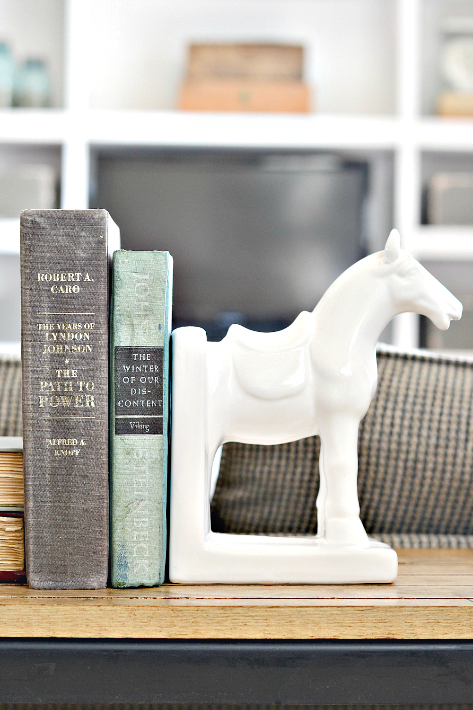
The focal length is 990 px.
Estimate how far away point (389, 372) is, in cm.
82.5
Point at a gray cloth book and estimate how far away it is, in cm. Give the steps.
Pixel: (65, 394)
Endpoints: (65, 209), (65, 587)
Size in pixels = 587 - 209 = 378 px
Real size ≈ 24.7 cm
Distance = focal length · real size / size in pixels = 990 · 24.7 / 378 = 64.7 cm
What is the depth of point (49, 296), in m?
0.65
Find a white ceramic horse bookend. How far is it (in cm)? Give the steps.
Pixel: (291, 411)
Endpoints: (212, 581), (393, 229)
Size in pixels = √((393 - 212)² + (581 - 229)²) = 396 px
Real size ≈ 27.5 cm
Distance = focal length · real size / size in pixels = 990 · 27.5 / 396 = 68.8 cm
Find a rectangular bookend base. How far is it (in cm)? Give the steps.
Pixel: (286, 562)
Endpoints: (176, 560), (397, 562)
Size in pixels = √((397 - 176)² + (562 - 560)²) = 221 px
Real size ≈ 14.9 cm
Distance = focal length · real size / size in pixels = 990 · 14.9 / 221 = 66.7 cm
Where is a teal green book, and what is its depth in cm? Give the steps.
Pixel: (138, 414)
Endpoints: (135, 585), (141, 252)
Size in pixels = √((141 - 135)² + (585 - 252)²) = 333 px
Real size ≈ 22.1 cm
Distance = focal length · real size / size in pixels = 990 · 22.1 / 333 = 65.7 cm
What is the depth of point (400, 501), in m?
0.79
